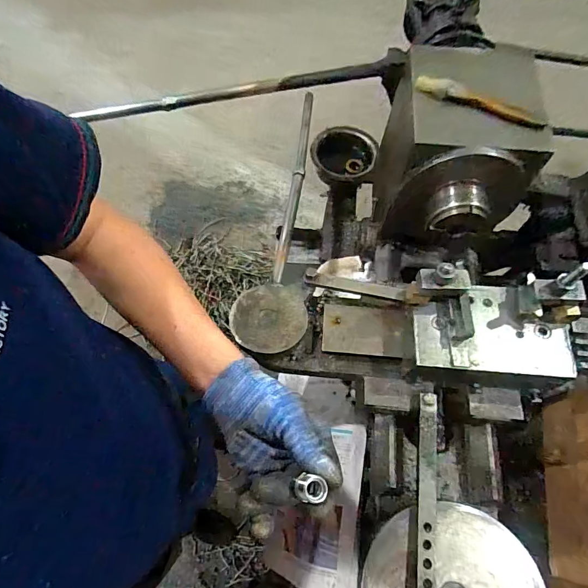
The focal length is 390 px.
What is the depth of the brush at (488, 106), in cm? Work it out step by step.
Edge pixels: (415, 80), (545, 123)
Physical size parallel to the image plane ≈ 15.8 cm
Size in the image = √((545 − 415)² + (123 − 80)²) = 137 px
Distance = focal length × physical size / size in the image = 390 × 15.8 / 137 = 45.0 cm
